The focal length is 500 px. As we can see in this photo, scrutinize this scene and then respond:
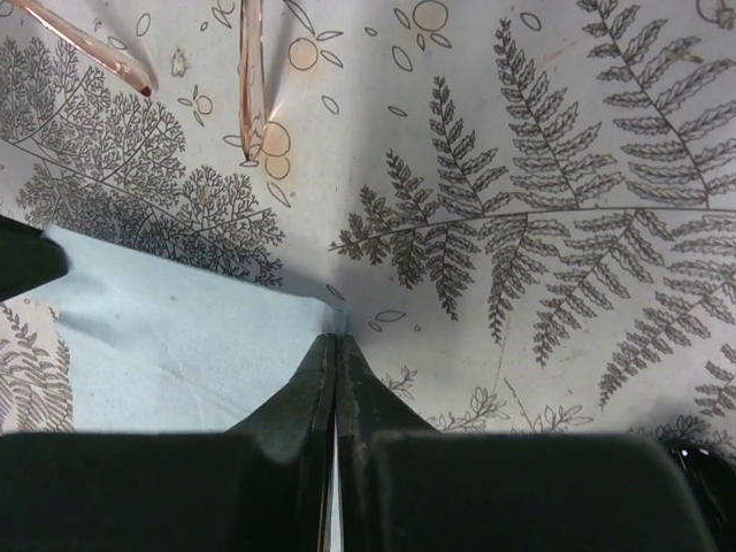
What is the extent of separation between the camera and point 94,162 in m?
0.167

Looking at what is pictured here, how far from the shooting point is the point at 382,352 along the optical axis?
150mm

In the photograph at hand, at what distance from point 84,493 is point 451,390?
0.411ft

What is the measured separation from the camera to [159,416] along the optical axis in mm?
201

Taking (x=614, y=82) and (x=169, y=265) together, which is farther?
(x=169, y=265)

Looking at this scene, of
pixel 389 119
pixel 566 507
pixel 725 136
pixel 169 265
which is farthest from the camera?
pixel 169 265

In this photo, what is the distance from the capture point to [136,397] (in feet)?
0.663

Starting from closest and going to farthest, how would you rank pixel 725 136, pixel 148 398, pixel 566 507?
pixel 566 507 → pixel 725 136 → pixel 148 398

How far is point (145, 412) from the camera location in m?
0.203

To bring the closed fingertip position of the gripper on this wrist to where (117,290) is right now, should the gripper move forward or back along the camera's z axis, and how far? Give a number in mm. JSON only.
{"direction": "forward", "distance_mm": 28}

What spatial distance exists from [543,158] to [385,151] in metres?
0.038

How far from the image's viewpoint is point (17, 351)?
0.743 feet

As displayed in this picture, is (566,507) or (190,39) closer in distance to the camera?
(566,507)

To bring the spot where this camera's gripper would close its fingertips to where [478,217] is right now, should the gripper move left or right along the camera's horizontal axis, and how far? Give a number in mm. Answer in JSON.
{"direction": "right", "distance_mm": 37}

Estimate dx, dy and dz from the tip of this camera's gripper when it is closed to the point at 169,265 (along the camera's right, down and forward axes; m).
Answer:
(-0.058, -0.024, 0.017)

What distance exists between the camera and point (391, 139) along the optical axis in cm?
12.7

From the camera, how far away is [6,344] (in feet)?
0.749

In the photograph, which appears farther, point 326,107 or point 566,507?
point 326,107

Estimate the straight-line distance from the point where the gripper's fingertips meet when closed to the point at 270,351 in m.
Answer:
0.028

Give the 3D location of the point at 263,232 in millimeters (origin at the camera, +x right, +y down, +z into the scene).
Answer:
(-32, -13, 151)

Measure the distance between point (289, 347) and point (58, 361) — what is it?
0.129 metres

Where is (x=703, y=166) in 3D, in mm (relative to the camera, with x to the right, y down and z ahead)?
(69, -23, 106)

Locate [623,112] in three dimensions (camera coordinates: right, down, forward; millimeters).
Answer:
(54, -35, 108)

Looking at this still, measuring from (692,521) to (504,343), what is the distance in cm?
10.5

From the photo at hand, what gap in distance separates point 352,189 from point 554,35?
0.059 metres

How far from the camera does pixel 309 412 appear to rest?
0.282ft
